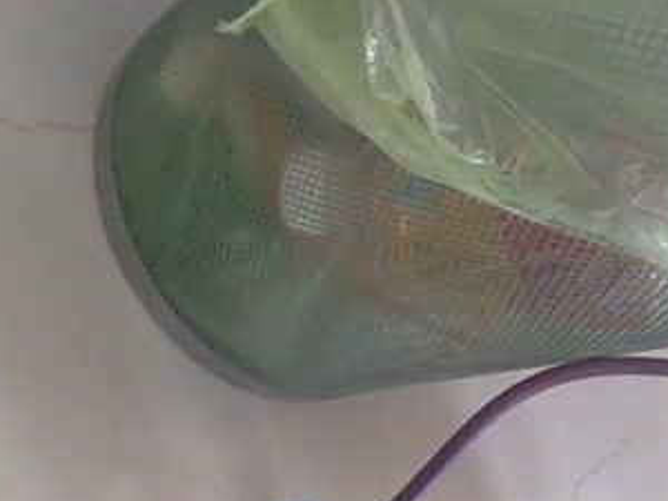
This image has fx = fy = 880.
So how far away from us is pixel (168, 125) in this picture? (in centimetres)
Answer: 35.8 cm
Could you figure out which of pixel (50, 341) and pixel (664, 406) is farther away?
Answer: Pixel (664, 406)
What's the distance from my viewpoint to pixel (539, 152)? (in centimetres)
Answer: 21.9 cm
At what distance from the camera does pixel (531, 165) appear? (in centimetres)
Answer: 22.2 cm
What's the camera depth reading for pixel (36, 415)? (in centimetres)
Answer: 35.1 cm
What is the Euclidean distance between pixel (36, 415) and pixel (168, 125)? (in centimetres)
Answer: 12.7 cm
